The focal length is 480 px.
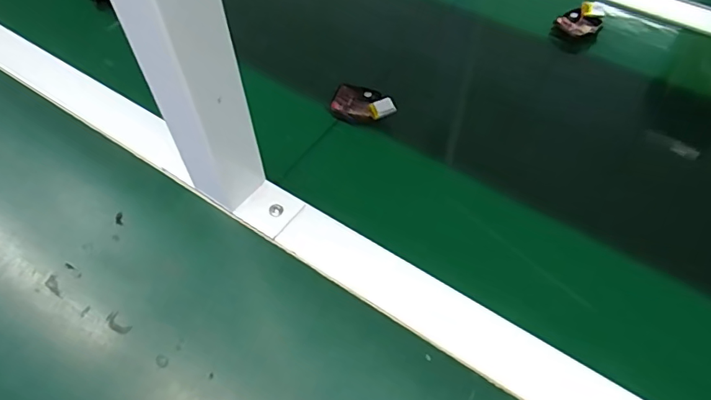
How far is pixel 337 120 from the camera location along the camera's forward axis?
42.6 centimetres

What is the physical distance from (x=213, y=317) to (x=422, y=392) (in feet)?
0.463

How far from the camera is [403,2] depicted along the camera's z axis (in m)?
0.652

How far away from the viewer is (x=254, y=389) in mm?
290

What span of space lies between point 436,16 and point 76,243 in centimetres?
53.7

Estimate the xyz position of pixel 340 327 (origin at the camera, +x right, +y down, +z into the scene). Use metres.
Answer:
(-0.010, 0.081, 0.309)

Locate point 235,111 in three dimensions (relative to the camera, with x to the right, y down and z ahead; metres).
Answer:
(-0.077, -0.057, 0.313)

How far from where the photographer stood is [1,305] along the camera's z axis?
0.323 metres

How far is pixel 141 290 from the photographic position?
33.3 cm

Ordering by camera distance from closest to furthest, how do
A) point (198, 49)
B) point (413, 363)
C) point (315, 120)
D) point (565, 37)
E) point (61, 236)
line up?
point (198, 49)
point (413, 363)
point (61, 236)
point (315, 120)
point (565, 37)

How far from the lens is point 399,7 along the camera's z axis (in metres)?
0.653

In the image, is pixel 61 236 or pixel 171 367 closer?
pixel 171 367

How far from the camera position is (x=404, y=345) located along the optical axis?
303 millimetres

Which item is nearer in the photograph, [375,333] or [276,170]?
[375,333]

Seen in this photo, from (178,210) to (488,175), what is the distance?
0.804 metres

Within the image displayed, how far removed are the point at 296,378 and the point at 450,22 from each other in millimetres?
560

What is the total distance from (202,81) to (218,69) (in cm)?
1.2

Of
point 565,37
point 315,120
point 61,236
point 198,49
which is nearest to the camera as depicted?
point 198,49

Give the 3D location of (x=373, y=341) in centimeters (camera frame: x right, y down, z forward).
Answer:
(1.1, 8.9, 30.3)

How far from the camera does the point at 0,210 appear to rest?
1.221 ft

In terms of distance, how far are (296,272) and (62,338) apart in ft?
0.502

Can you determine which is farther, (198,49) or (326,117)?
(326,117)

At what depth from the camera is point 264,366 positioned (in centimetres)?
29.7
